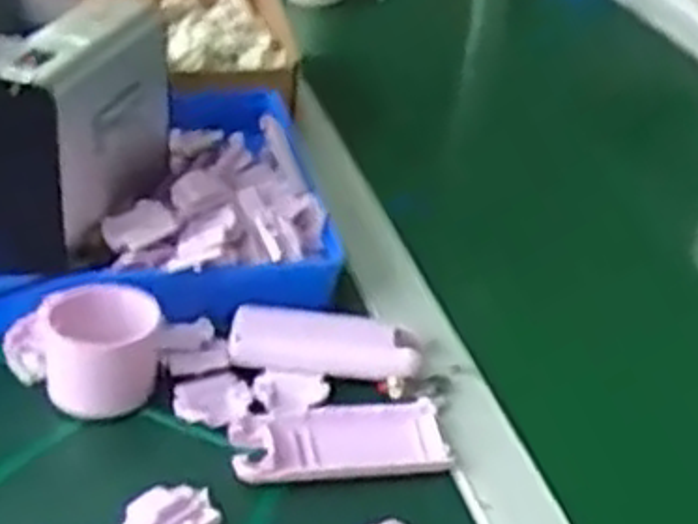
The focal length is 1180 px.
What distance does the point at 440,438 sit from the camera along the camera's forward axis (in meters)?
0.599

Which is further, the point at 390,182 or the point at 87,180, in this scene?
the point at 390,182

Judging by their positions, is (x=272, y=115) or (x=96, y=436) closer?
(x=96, y=436)

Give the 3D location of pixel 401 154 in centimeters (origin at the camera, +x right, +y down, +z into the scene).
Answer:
(6.7, -13.7, 149.7)

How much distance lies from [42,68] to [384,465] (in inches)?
10.21

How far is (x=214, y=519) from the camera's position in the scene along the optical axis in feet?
1.782

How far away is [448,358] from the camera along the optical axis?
2.162ft

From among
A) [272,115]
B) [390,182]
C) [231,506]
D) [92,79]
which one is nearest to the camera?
[231,506]

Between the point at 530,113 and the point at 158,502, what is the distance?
3.367 ft

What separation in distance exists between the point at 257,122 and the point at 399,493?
333 millimetres

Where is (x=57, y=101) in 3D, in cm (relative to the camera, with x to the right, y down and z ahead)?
(-14.5, -8.0, 58.7)

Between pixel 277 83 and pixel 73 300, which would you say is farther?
pixel 277 83

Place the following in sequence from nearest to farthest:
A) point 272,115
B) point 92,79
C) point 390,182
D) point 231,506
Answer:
1. point 231,506
2. point 92,79
3. point 272,115
4. point 390,182

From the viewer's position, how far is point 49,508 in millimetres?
542

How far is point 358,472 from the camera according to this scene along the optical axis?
1.886ft

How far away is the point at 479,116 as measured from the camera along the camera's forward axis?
148.7 cm

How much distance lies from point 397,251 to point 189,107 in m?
0.203

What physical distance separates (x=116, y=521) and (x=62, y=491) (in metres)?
0.033

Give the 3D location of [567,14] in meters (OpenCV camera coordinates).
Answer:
(0.274, -0.310, 1.459)

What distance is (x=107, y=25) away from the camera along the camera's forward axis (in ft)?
2.127

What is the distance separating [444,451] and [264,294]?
5.60 inches

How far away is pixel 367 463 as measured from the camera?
1.907 feet

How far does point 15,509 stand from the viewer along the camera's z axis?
54.0 cm
